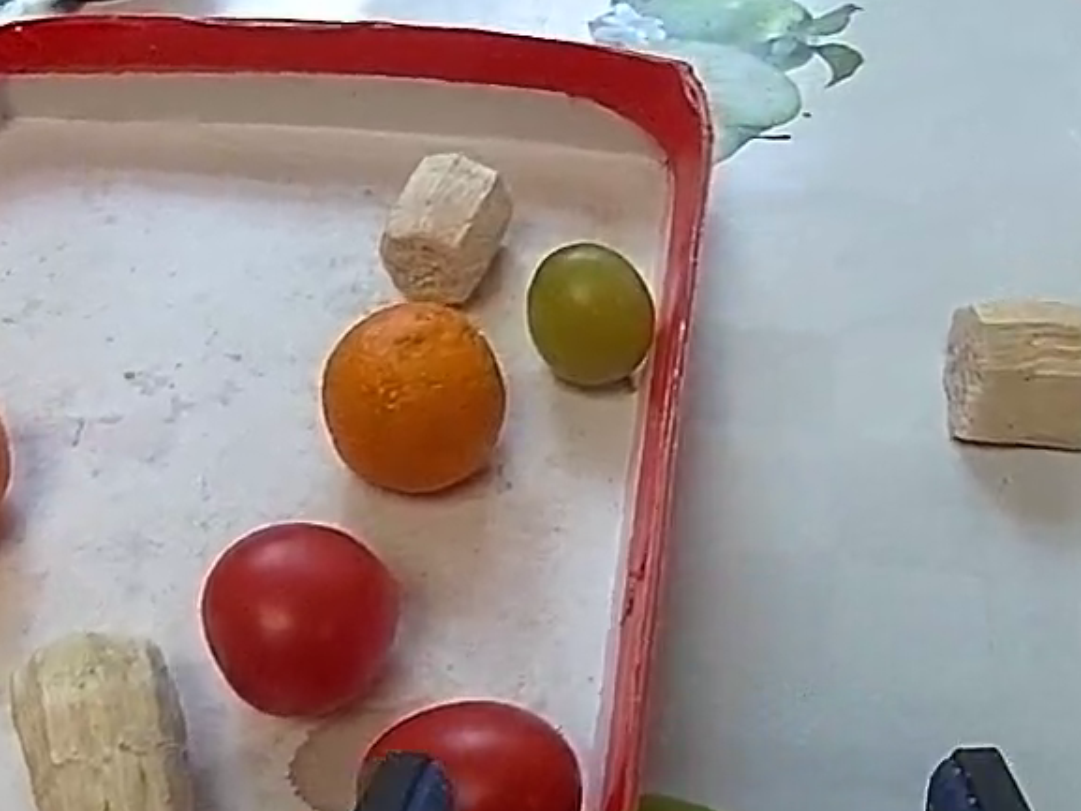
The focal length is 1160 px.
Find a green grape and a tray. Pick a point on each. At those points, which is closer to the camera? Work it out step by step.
Green grape: pixel (583, 294), depth ≈ 22.1 cm
Tray: pixel (126, 227), depth ≈ 25.0 cm
Comparison: 22.1 < 25.0
Answer: green grape
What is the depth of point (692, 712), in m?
0.198
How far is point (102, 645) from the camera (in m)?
0.165
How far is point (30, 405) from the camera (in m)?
0.218
